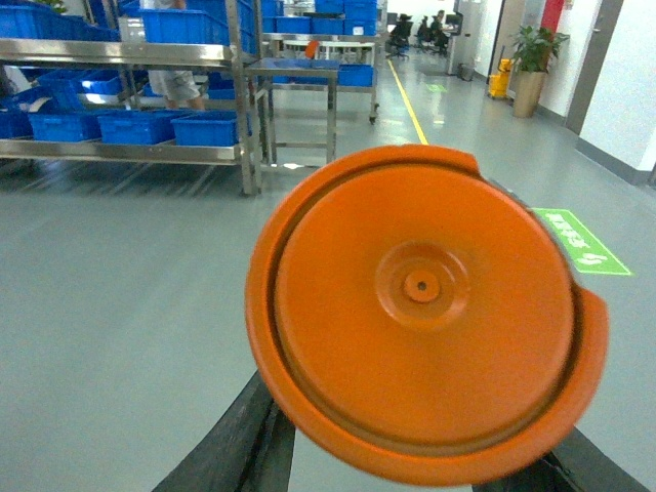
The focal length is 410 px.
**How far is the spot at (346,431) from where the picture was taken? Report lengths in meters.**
0.065 m

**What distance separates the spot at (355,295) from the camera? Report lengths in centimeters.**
6.8 cm

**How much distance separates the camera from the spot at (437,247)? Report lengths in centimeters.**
6.7 cm

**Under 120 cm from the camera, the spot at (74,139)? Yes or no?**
No

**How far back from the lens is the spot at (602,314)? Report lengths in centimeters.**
6.7 cm

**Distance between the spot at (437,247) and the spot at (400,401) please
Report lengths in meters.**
0.025 m

